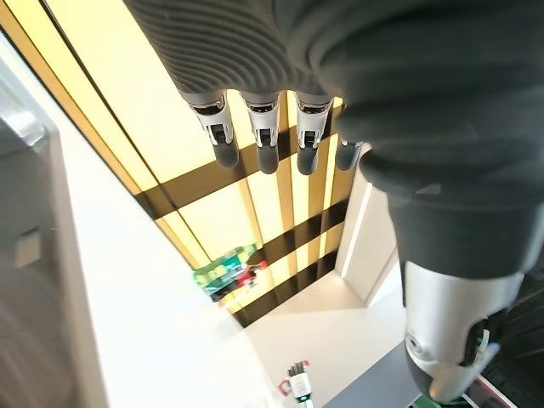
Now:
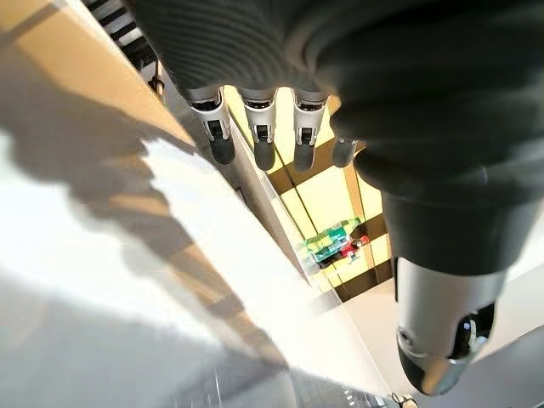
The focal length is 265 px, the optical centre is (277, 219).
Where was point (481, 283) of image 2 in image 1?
on the gripper
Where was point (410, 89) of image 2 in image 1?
on the gripper
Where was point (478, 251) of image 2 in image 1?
on the gripper
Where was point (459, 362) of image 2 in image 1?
on the gripper
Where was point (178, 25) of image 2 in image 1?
on the gripper
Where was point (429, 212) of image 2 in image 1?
on the gripper
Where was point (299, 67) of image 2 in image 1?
on the gripper
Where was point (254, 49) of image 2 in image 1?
on the gripper
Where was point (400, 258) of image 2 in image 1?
on the gripper
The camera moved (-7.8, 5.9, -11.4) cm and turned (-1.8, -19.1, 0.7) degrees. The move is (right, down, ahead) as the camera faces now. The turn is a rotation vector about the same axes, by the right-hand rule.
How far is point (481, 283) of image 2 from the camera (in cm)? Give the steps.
Same point in image 1: it moves with the camera, so can't triangulate
Estimated depth ≈ 7.6 cm
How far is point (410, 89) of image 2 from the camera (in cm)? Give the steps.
Same point in image 1: it moves with the camera, so can't triangulate
Estimated depth ≈ 5.3 cm
